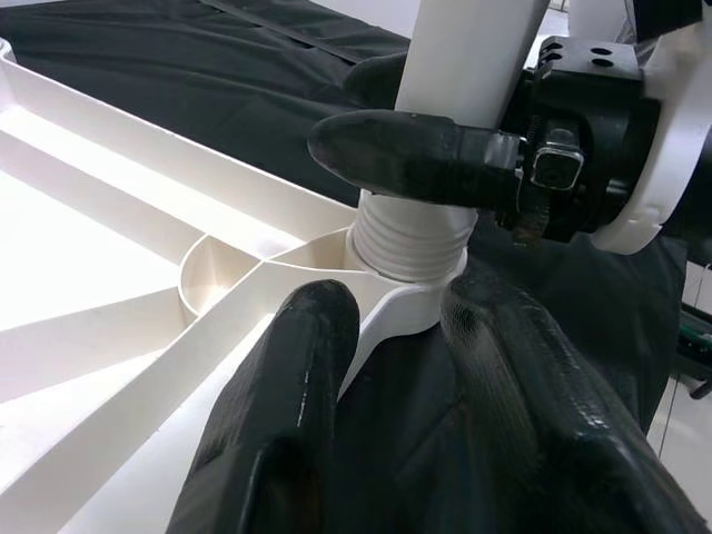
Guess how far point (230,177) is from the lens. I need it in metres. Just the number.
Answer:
0.238
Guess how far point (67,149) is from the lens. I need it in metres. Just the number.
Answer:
0.259
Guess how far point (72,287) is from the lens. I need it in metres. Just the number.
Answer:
0.196
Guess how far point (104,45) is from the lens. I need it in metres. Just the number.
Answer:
0.371
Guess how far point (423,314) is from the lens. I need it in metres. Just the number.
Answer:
0.204
